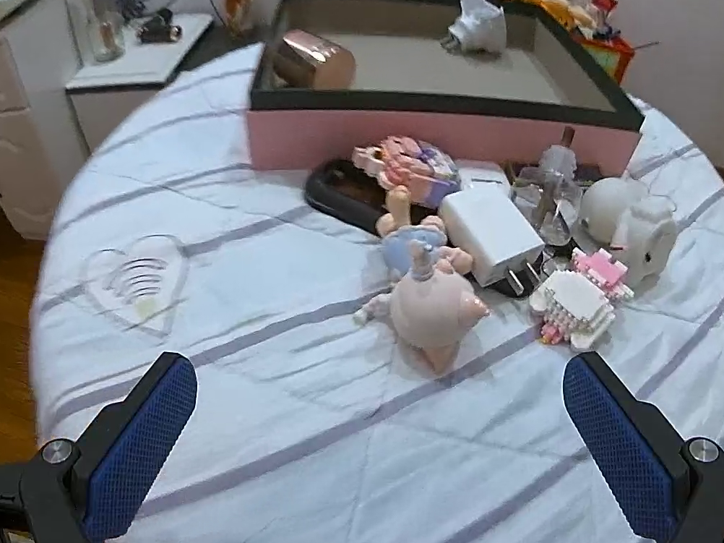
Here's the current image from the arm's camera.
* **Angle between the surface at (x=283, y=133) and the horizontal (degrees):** 85
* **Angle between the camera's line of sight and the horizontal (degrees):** 54
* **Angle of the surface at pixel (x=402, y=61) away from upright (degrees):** 90
